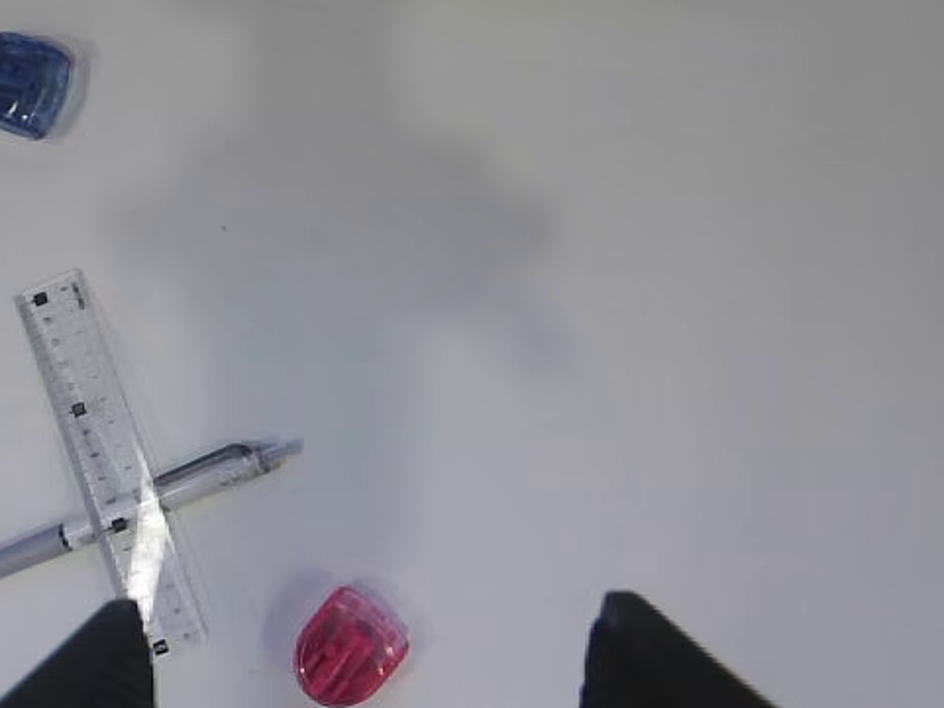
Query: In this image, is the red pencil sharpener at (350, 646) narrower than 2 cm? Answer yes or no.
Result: No.
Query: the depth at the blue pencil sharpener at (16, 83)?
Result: 38.7 cm.
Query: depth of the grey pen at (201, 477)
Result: 37.9 cm.
